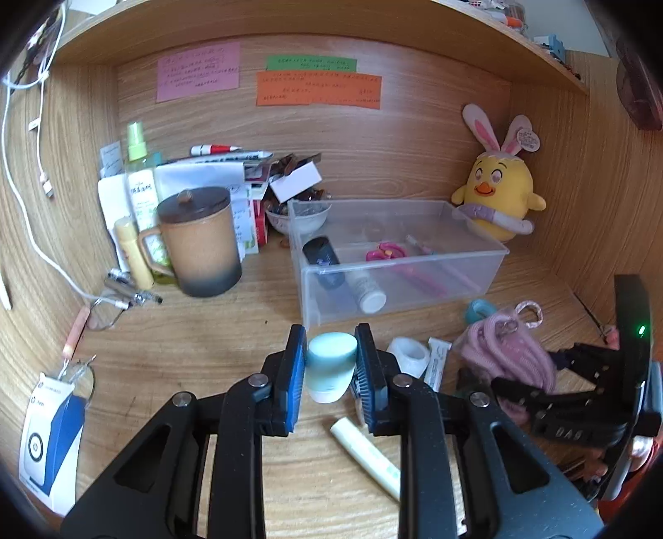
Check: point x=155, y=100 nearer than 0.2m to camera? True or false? False.
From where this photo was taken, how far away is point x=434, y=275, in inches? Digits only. 10.0
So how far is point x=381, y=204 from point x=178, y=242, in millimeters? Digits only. 277
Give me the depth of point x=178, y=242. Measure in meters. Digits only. 0.233
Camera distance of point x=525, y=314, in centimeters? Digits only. 27.3
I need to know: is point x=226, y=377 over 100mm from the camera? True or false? True.
